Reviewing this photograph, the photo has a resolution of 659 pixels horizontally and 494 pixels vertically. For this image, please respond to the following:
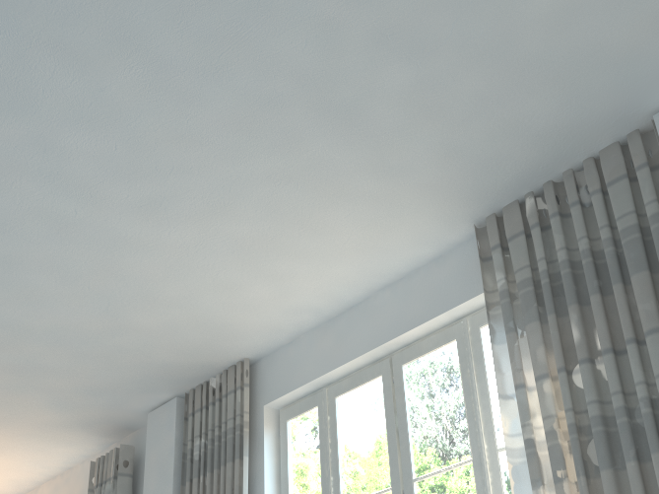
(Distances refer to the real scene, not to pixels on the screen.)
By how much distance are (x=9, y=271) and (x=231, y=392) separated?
1605 millimetres

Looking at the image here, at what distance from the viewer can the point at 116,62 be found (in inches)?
123

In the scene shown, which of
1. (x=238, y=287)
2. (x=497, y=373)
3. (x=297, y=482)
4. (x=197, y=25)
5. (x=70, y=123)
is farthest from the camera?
(x=297, y=482)

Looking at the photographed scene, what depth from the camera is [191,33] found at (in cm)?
302

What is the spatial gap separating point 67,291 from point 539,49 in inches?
106

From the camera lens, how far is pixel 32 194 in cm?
379

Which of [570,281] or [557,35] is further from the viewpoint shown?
[570,281]

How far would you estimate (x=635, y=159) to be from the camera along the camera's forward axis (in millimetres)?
3549

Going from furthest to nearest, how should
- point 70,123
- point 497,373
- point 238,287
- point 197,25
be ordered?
point 238,287
point 497,373
point 70,123
point 197,25

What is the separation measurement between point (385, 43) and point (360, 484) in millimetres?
2380

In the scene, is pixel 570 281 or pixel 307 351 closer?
pixel 570 281

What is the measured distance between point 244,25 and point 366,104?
0.61 meters

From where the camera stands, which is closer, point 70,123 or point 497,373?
point 70,123

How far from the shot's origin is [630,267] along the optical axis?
3.40m

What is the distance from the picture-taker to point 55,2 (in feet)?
9.45

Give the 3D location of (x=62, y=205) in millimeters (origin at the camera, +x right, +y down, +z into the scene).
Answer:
(-1180, -182, 3867)

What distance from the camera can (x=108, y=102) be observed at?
3305 millimetres

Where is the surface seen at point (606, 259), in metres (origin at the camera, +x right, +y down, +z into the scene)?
(1.11, 0.05, 3.51)

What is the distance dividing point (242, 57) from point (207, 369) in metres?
2.77

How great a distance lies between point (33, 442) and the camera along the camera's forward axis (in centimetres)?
645

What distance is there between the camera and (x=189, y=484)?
5.38 m

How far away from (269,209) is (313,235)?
306 millimetres

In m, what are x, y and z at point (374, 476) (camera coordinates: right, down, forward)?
(0.23, 1.17, 4.42)
